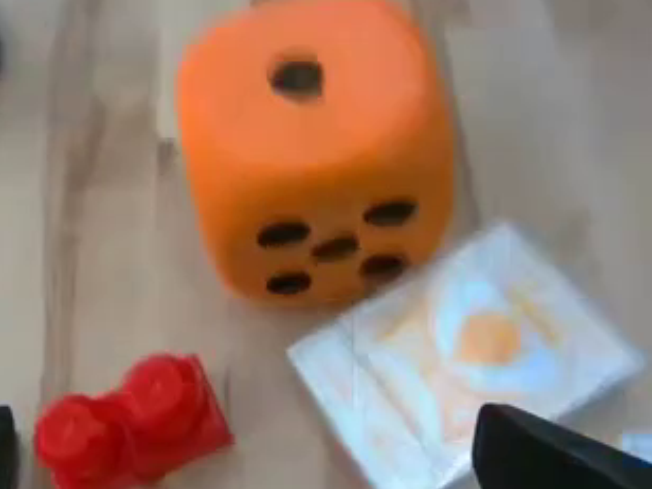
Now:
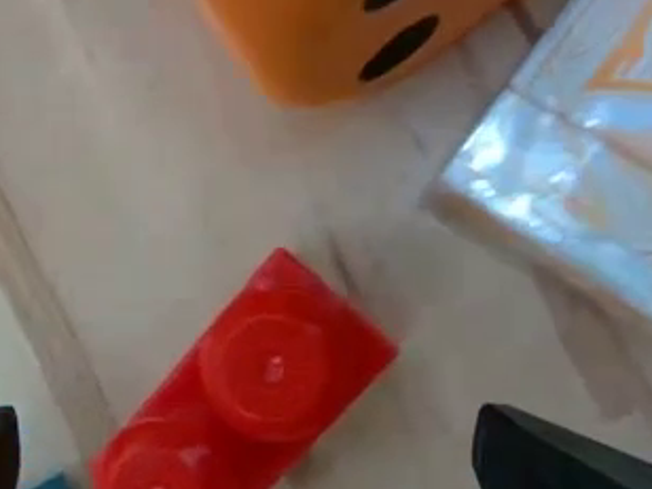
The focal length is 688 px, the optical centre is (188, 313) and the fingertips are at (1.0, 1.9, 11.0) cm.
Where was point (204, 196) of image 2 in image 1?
[175, 323]
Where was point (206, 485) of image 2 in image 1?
[96, 450]
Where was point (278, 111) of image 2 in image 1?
[225, 291]
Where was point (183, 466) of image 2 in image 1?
[88, 425]
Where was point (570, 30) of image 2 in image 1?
[371, 311]
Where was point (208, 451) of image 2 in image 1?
[105, 430]
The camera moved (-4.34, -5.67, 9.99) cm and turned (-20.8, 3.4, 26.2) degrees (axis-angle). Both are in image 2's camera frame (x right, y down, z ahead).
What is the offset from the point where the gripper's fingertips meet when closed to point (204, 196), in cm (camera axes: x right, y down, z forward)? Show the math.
In image 1: (175, 323)
Lens distortion: small
With the camera's turn undone = (175, 323) rotated by (20.8, -3.4, -26.2) degrees = (80, 87)
Shift in x = 80 - 204 = -124 px
Pixels from centre = 80 - 188 = -108 px
Depth = (focal length * move right - pixels from centre * move ahead) / shift = (688 * (-4.34) - (-108) * 9.99) / (-124) = (-2985.92 - (-1078.92)) / (-124) = -1907 / (-124) = 15.4 cm
Right of the camera = (x - centre x) * depth / focal length = (204 - 188) * 15.4 / 688 = 0.4 cm
Down from the camera = (y - centre y) * depth / focal length = (196 - 313) * 15.4 / 688 = -2.6 cm
Offset = (right, down, depth) - fingertips = (0.4, -2.6, 15.4) - (1.0, 1.9, 11.0) = (-0.6, -4.5, 4.4) cm
Between the fingers? no
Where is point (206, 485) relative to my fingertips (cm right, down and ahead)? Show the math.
In image 1: (96, 450)
Lens distortion: small
With the camera's turn undone = (96, 450) rotated by (20.8, -3.4, -26.2) degrees = (70, 242)
Shift in y = 242 - 485 = -243 px
Pixels from centre = 242 - 313 = -71 px
Depth = (focal length * move down - pixels from centre * move ahead) / shift = (688 * (-5.67) - (-71) * 9.99) / (-243) = (-3900.96 - (-709.29)) / (-243) = -3191.67 / (-243) = 13.1 cm
Right of the camera = (x - centre x) * depth / focal length = (206 - 188) * 13.1 / 688 = 0.3 cm
Down from the camera = (y - centre y) * depth / focal length = (485 - 313) * 13.1 / 688 = 3.3 cm
Offset = (right, down, depth) - fingertips = (0.3, 3.3, 13.1) - (1.0, 1.9, 11.0) = (-0.7, 1.4, 2.1) cm
Between the fingers? no
